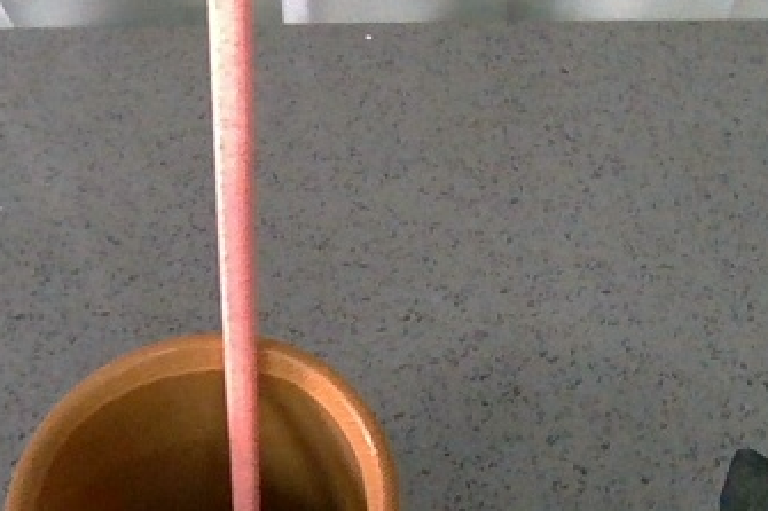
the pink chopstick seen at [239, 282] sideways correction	left 0.4 inches
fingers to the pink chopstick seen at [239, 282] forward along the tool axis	3.5 inches
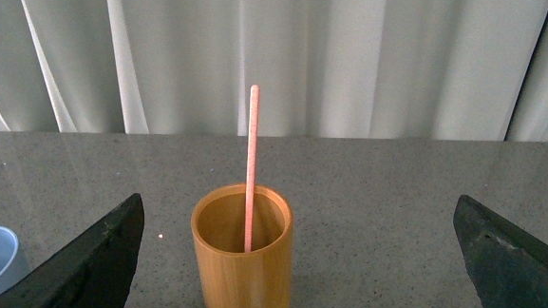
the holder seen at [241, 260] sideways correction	left 0.9 inches
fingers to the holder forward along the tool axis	4.5 inches
